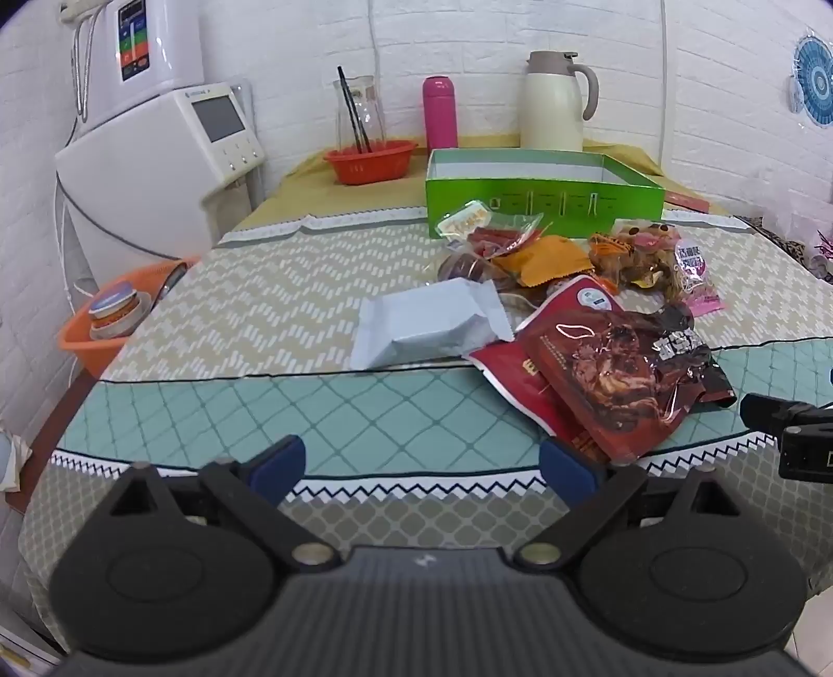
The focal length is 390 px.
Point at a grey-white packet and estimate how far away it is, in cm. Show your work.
Pixel: (432, 328)
Opposite edges: (353, 339), (503, 308)
Apparent span = sqrt((503 - 353)**2 + (339 - 308)**2) = 153 px
Physical span ~ 10.3 cm
Depth = focal length * physical span / apparent span = 390 * 10.3 / 153 = 26.3 cm
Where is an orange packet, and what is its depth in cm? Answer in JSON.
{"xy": [552, 260], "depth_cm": 27.7}
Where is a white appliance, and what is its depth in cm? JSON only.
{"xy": [156, 156], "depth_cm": 52.0}
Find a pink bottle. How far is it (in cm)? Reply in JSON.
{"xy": [440, 112], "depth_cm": 64.6}
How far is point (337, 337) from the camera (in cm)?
28.6
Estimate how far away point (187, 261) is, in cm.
64.2
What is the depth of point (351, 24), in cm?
58.8
